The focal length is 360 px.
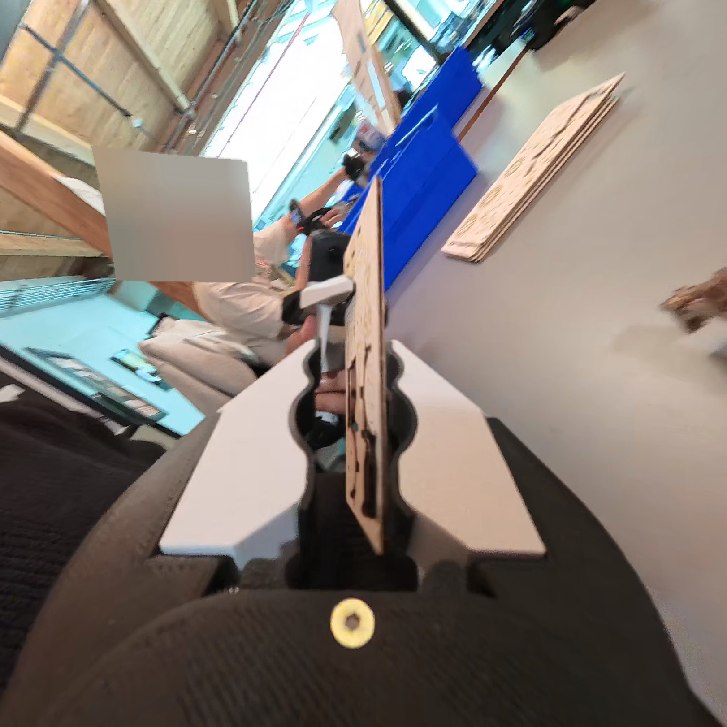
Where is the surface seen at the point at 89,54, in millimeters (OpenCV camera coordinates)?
(-2640, -2960, 3511)

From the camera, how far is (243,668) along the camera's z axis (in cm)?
4.4

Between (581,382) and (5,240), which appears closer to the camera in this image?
(581,382)

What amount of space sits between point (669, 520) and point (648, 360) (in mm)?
68

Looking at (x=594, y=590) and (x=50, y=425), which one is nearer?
(x=594, y=590)

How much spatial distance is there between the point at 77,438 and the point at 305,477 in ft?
1.112

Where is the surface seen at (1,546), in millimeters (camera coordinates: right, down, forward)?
(-190, 97, 182)

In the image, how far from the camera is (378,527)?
134 millimetres

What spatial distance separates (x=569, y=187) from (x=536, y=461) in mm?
297

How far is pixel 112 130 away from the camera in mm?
4440

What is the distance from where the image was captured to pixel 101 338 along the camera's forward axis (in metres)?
4.583

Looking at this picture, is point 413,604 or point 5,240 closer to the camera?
point 413,604

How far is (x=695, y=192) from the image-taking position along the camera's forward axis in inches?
7.52

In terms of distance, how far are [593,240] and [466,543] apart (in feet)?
0.779

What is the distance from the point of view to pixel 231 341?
143.4 centimetres

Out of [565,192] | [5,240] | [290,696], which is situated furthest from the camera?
[5,240]

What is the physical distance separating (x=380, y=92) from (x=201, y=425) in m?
1.340

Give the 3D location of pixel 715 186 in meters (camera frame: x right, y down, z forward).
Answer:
(0.171, -0.085, 0.183)

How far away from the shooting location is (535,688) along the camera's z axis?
0.043 meters

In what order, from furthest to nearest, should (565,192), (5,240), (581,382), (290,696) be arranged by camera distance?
(5,240) > (565,192) > (581,382) > (290,696)

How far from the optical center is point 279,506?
0.225ft

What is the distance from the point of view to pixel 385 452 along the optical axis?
0.135 metres

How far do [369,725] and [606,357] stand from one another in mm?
182
